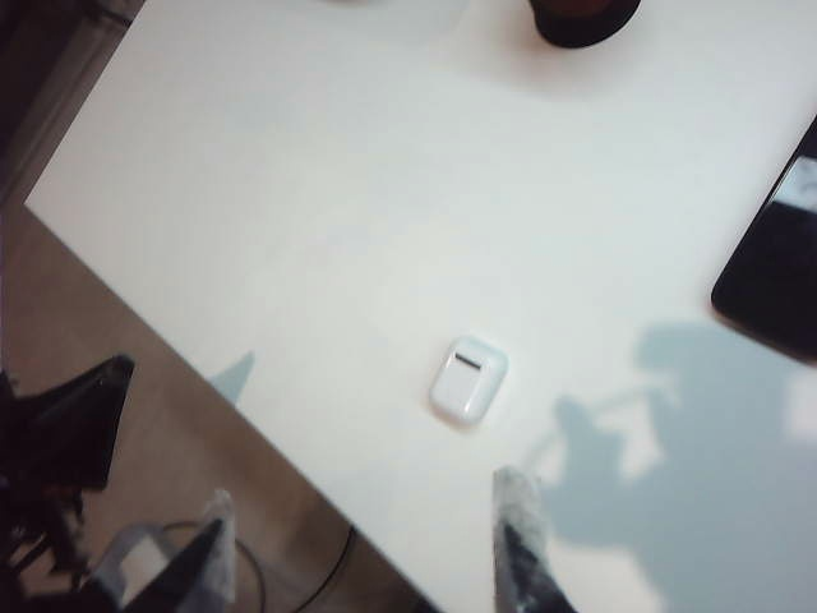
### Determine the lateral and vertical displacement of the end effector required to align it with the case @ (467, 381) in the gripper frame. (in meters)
right: 0.040 m; down: 0.174 m

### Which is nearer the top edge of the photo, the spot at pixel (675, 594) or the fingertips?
the fingertips

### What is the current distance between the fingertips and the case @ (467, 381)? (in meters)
0.311 m

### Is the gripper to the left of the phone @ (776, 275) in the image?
yes

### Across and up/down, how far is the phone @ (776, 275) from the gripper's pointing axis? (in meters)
right: 0.217 m; down: 0.083 m

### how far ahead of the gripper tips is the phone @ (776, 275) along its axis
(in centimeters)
24.5 cm

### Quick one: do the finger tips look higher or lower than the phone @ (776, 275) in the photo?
lower

